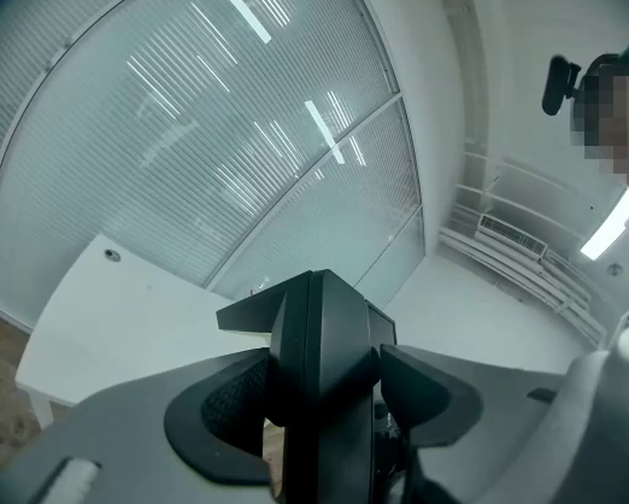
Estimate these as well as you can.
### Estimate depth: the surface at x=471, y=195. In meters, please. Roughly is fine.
About 2.01 m

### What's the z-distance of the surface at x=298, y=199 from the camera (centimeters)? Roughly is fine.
About 93 cm

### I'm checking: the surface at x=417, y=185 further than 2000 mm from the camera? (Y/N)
N

